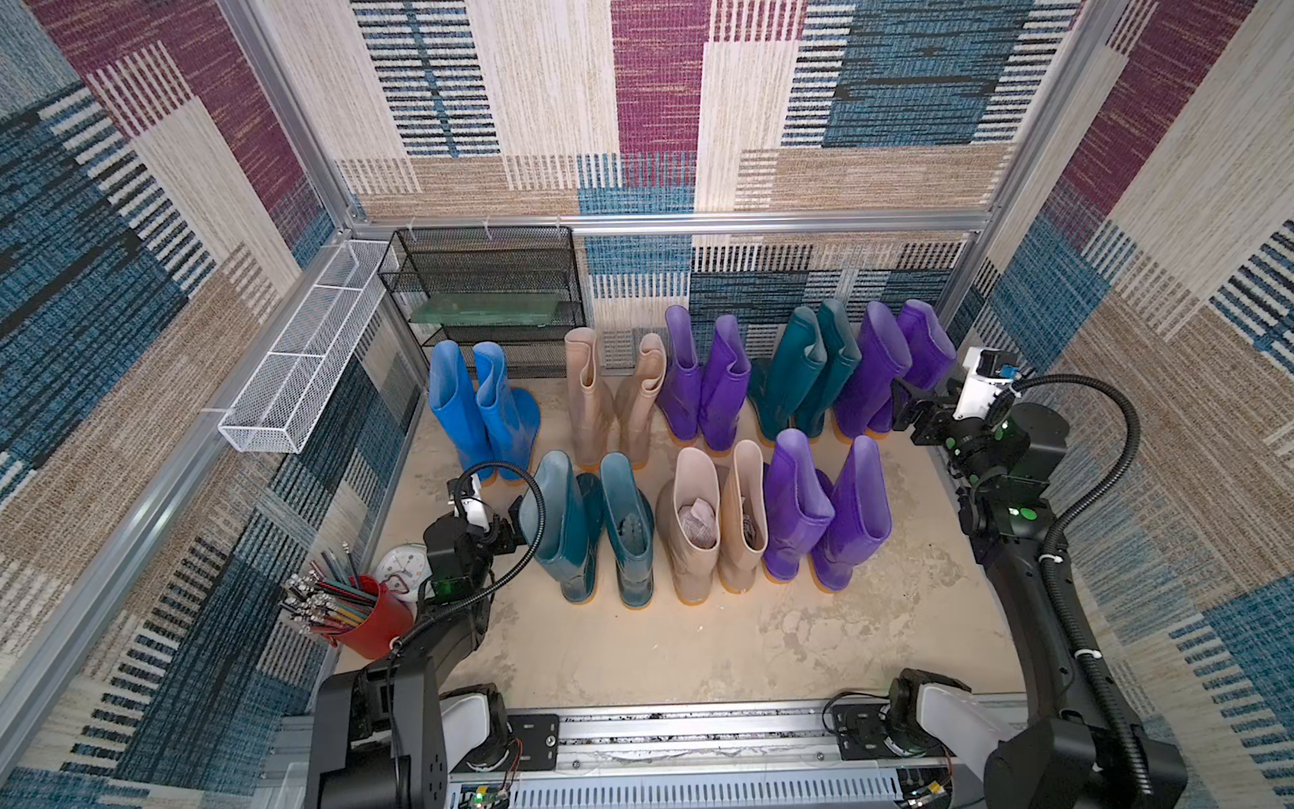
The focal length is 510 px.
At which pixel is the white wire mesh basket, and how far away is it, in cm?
(284, 396), 73.0 cm
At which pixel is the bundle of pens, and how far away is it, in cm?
(321, 598), 69.5 cm
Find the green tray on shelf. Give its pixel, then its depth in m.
(443, 309), 0.997 m
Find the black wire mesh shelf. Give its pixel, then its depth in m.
(519, 290), 1.096 m
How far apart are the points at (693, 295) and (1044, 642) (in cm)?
86.0
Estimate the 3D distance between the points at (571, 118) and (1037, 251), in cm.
81.4
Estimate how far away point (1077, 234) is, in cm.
79.1
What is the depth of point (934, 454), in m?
1.091
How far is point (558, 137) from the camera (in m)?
0.846
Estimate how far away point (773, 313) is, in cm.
115.9
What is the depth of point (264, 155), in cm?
76.1
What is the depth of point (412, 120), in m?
0.821
